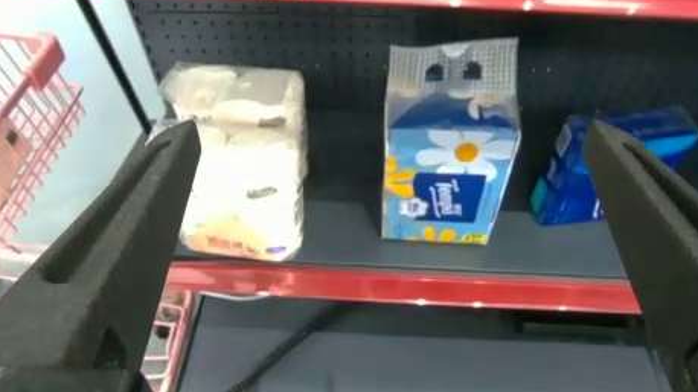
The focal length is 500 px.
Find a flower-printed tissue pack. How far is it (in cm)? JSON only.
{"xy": [451, 99], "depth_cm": 51.7}
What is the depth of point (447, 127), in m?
0.501
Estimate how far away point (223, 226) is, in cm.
58.6
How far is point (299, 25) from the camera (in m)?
0.695
